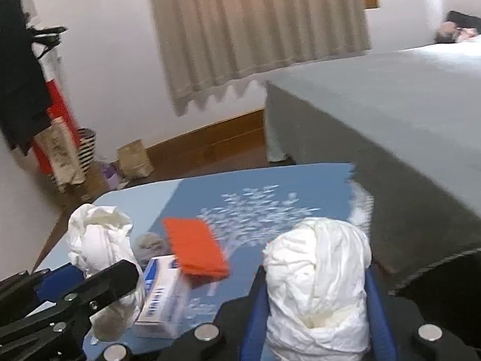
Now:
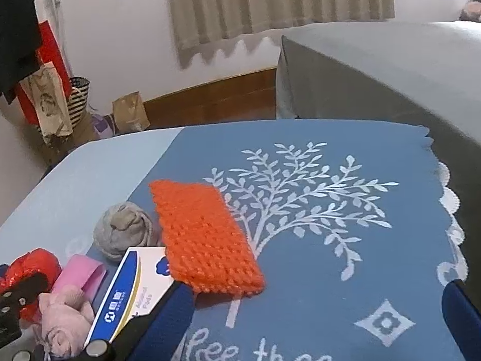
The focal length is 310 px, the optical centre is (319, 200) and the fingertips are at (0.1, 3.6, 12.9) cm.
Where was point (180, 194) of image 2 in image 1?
[182, 226]
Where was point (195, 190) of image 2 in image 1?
[191, 223]
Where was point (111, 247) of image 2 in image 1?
[141, 259]
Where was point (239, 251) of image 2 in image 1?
[216, 255]
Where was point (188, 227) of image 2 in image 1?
[187, 245]
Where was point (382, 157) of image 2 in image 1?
[315, 191]
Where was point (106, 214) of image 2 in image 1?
[137, 240]
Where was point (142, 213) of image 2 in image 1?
[159, 238]
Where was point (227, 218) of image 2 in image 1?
[211, 239]
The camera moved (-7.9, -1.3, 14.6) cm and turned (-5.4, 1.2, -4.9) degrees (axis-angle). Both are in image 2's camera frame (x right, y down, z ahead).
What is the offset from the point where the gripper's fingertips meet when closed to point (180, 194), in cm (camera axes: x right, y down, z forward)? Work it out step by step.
In image 1: (182, 226)
Lens distortion: too large to triangulate
Estimated depth ≈ 23.0 cm
Right of the camera ≈ -11.1 cm
Down from the camera ≈ -0.5 cm
Offset = (right, down, depth) - fingertips = (-11.1, -0.5, 23.0) - (0.1, 3.6, 12.9) = (-11.2, -4.1, 10.1) cm
If I closed now, would that point be between the fingertips? no
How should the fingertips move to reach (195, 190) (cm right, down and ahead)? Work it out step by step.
In image 1: (191, 223)
Lens distortion: too large to triangulate
Estimated depth ≈ 24.5 cm
Right of the camera ≈ -10.4 cm
Down from the camera ≈ -0.8 cm
Offset = (right, down, depth) - fingertips = (-10.4, -0.8, 24.5) - (0.1, 3.6, 12.9) = (-10.5, -4.4, 11.6) cm
If I closed now, would that point be between the fingertips? no
